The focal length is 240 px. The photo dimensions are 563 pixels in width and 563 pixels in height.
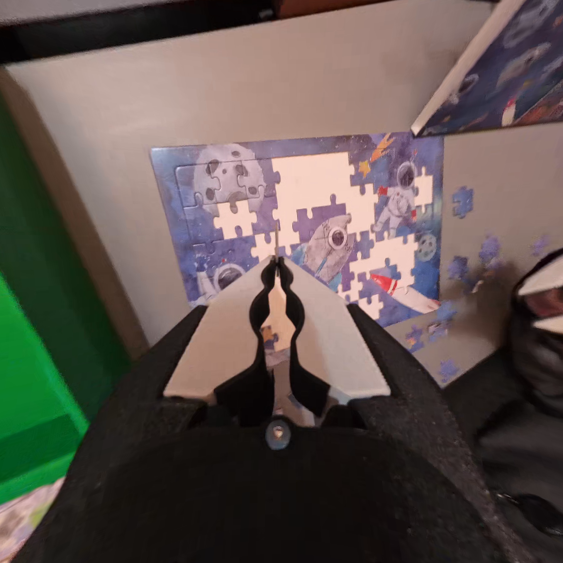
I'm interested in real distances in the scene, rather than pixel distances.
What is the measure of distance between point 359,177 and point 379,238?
69 mm

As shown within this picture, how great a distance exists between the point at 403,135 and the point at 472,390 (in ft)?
1.212

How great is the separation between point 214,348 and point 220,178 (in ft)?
0.550

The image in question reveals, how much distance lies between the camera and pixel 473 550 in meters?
0.038

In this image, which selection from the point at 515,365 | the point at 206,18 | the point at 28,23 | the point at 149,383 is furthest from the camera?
the point at 515,365

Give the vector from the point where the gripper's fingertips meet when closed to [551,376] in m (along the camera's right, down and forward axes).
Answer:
(0.364, 0.143, 0.166)

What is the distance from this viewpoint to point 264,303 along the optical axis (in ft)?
0.330

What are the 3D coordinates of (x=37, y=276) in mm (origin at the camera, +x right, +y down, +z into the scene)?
(-119, -2, 115)

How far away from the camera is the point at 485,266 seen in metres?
0.330

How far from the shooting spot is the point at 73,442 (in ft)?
0.551

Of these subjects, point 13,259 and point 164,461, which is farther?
point 13,259

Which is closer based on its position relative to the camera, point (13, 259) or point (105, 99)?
point (13, 259)

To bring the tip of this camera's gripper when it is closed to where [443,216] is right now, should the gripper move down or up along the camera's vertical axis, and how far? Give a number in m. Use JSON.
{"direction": "up", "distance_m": 0.064}

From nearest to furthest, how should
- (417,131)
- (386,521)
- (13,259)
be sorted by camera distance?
(386,521) → (13,259) → (417,131)

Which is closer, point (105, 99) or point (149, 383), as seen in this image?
point (149, 383)

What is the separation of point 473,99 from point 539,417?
0.458 meters

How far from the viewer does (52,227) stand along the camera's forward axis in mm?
152

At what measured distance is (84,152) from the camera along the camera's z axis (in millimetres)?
168

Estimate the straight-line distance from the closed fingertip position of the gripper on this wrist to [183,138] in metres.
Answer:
0.129

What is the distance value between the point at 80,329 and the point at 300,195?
0.640 feet

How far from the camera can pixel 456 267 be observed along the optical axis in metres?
0.312

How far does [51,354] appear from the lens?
10.3 cm

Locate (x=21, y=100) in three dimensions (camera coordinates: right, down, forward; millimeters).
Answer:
(-168, -117, 153)

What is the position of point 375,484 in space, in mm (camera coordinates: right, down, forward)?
(18, 38, 45)

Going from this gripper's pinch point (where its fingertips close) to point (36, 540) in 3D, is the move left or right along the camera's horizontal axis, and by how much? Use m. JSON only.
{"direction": "left", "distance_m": 0.043}

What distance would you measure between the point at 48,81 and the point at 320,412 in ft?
0.828

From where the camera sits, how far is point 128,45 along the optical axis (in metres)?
0.166
